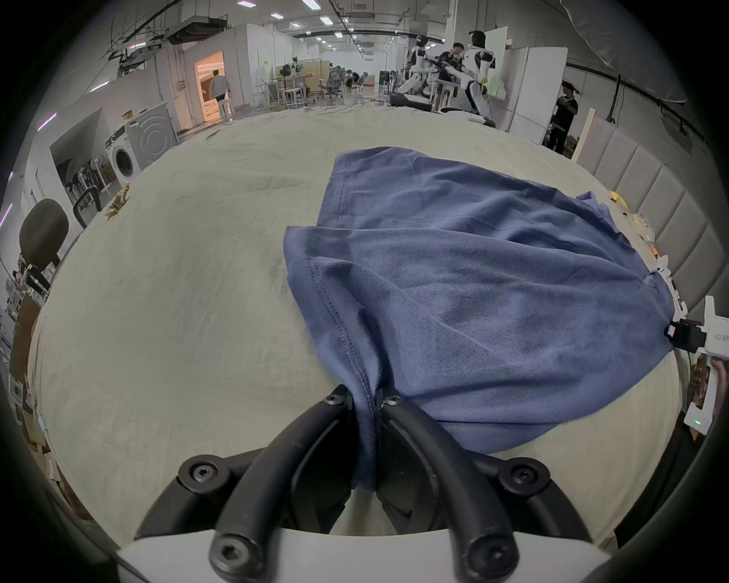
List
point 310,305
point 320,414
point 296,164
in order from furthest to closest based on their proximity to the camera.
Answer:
point 296,164 > point 310,305 > point 320,414

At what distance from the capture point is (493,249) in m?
0.137

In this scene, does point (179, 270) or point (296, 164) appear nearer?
point (179, 270)

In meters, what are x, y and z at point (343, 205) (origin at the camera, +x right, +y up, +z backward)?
(-0.019, 0.076, -0.178)

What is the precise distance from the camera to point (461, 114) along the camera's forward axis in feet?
6.075

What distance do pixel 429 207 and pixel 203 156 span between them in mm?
472

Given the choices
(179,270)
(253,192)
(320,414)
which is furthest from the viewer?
(253,192)

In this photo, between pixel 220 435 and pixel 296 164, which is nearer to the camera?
pixel 220 435

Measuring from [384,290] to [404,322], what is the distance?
0.072 feet

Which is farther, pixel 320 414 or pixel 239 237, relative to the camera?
pixel 239 237

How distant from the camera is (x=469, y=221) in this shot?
16.0 cm

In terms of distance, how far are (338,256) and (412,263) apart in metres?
0.048

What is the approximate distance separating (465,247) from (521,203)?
14.1 cm

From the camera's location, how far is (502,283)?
128 mm

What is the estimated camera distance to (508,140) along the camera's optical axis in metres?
0.499

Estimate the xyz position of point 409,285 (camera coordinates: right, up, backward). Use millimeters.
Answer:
(27, 4, -127)

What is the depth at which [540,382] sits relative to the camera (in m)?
0.092

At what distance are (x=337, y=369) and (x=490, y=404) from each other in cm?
8.2

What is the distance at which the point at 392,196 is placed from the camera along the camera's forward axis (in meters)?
0.184

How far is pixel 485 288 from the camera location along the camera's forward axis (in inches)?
4.91

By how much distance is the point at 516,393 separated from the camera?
0.301ft

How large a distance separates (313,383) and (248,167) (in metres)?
0.296

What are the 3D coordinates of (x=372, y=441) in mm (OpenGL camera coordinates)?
(3, -67, -83)
